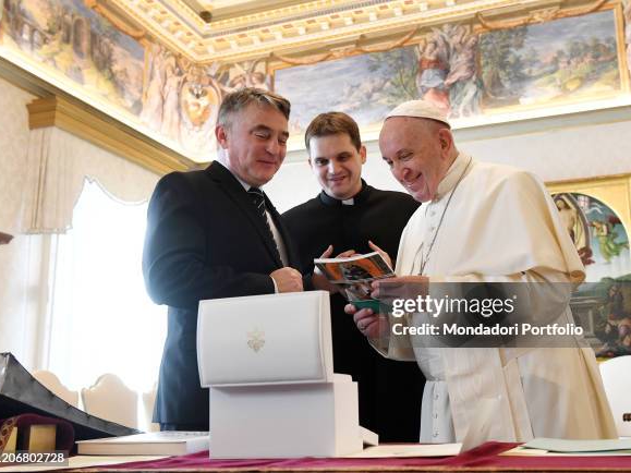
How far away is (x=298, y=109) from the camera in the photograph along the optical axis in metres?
11.2

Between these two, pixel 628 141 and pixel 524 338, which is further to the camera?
pixel 628 141

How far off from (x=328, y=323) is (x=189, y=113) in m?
10.5

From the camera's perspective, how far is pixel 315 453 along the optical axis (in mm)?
1631

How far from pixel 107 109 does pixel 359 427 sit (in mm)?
8689

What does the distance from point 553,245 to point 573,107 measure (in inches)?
292

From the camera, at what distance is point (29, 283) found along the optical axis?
8485mm

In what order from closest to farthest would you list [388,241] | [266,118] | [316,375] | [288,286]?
[316,375] < [288,286] < [266,118] < [388,241]

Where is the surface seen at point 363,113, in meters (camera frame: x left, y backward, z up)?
(-0.69, -10.86, 1.76)

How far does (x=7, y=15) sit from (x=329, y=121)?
5.76m

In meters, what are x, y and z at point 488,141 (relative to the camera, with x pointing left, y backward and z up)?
(-2.33, -10.14, 1.28)

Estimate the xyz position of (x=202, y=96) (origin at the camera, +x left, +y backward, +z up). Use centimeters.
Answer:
(178, -1186, 219)

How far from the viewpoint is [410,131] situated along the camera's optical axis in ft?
10.8

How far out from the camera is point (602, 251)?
922cm

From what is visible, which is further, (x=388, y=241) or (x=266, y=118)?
(x=388, y=241)

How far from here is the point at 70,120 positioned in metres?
8.88

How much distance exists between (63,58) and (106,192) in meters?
1.69

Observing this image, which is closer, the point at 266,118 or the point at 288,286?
the point at 288,286

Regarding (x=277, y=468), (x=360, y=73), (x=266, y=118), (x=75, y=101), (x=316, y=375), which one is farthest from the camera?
(x=360, y=73)

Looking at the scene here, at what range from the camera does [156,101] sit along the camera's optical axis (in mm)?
10965

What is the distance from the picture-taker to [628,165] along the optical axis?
30.7 ft

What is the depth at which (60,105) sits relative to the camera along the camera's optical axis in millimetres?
8695

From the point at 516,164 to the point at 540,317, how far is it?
748 cm
